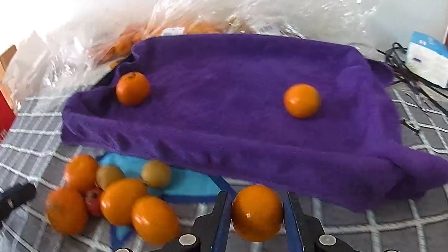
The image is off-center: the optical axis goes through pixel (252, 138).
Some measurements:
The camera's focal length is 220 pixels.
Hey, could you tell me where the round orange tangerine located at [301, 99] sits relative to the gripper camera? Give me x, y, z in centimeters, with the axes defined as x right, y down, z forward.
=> [4.0, -3.9, 19.6]
